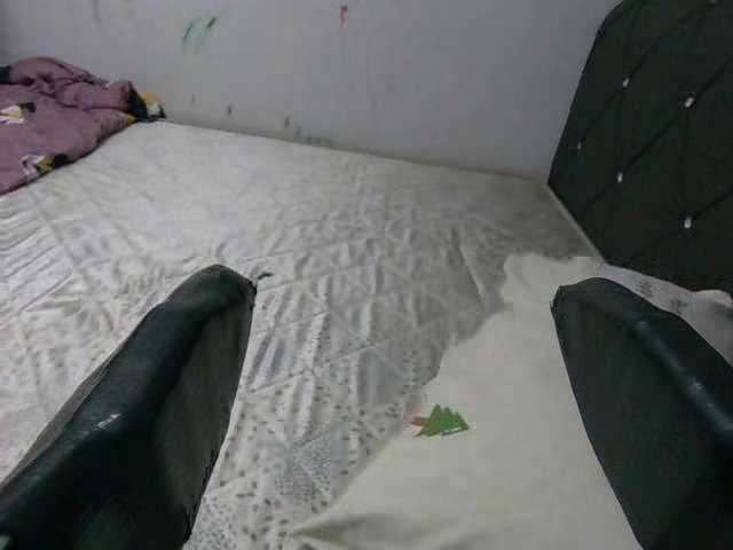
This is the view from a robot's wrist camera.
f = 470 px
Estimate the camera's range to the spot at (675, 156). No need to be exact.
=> Roughly 0.86 m from the viewpoint.
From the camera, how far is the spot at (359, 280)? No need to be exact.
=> The camera is 0.84 m from the spot at (359, 280).
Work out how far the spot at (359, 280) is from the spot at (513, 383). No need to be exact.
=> It's about 0.43 m.
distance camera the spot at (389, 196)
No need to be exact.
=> Its depth is about 1.21 m.
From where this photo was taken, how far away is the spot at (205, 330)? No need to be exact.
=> It's 0.07 m away.
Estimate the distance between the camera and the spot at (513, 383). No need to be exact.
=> It's 0.46 m away.
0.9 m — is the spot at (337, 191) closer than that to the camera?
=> No
